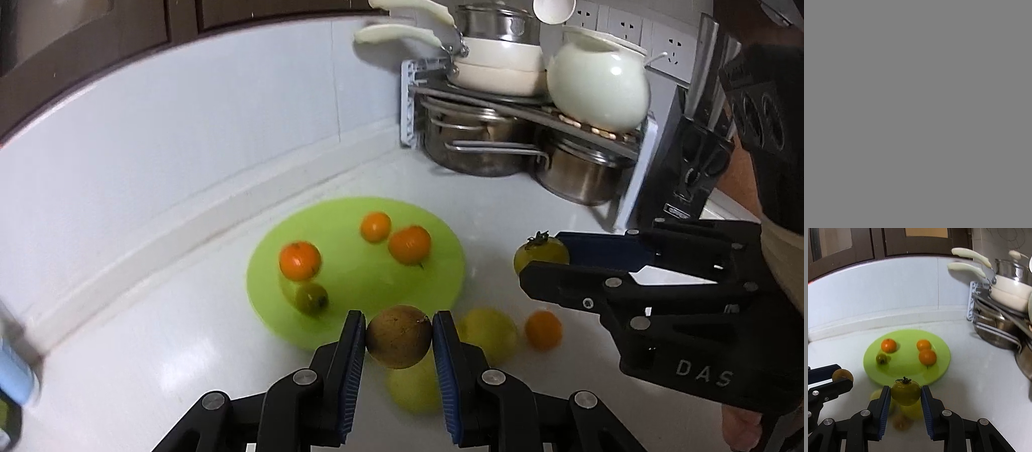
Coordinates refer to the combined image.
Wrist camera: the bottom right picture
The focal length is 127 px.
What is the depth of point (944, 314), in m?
0.458
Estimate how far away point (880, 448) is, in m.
0.168
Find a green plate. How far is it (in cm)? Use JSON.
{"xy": [904, 369], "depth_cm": 29.7}
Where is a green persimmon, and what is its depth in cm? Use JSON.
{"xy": [906, 393], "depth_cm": 11.2}
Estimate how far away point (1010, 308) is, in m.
0.241
